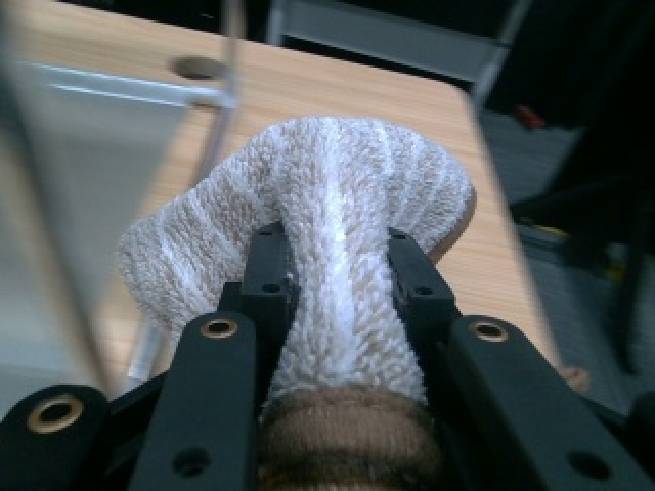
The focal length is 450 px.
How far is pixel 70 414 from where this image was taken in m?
0.057

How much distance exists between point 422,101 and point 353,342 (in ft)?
1.252

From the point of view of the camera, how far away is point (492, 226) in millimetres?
299

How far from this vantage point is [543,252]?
1.310 m

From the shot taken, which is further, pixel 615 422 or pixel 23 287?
pixel 23 287

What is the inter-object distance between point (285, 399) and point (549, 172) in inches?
70.50

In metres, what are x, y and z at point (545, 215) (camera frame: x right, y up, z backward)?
(0.594, 0.081, -1.268)

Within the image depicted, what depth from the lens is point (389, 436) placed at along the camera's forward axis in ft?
0.223

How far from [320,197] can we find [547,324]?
116.0 cm

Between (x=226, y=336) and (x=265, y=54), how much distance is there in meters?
0.419

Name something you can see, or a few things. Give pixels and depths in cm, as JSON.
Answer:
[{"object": "sock", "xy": [340, 174], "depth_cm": 11.9}]

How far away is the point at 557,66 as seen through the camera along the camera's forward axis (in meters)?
1.775

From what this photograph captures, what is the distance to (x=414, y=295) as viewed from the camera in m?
0.082

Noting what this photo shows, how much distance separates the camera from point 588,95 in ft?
6.055

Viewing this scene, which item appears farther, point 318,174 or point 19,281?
point 19,281

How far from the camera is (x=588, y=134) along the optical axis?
114.0 centimetres

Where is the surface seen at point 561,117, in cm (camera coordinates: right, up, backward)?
(96.7, 53.1, -191.9)

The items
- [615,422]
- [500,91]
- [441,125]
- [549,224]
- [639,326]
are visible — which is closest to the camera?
[615,422]
